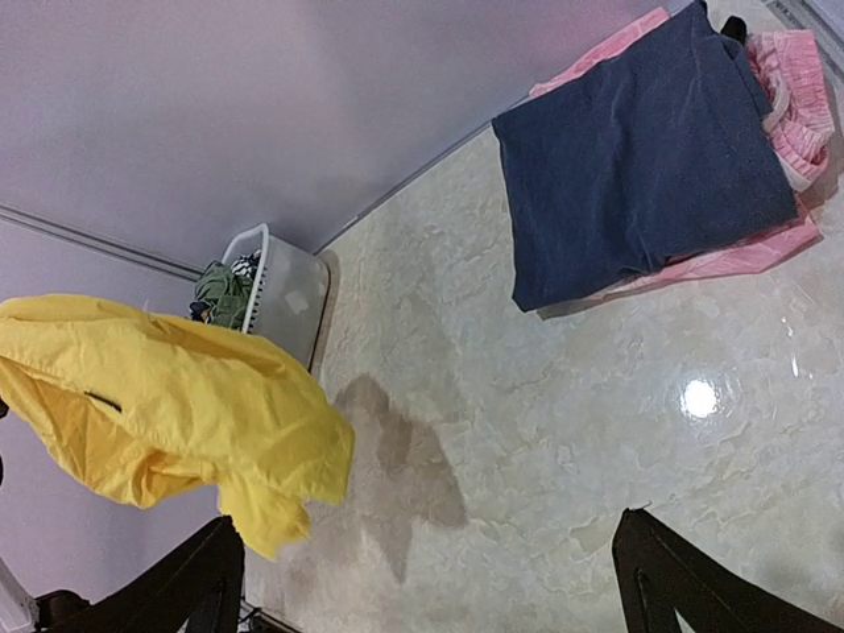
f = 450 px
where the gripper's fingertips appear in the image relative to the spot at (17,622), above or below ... above
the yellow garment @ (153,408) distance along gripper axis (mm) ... 207
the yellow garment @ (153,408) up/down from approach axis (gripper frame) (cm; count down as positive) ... 12.4
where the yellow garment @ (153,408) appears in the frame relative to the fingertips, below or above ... above
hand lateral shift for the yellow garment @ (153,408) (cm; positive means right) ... -23.1
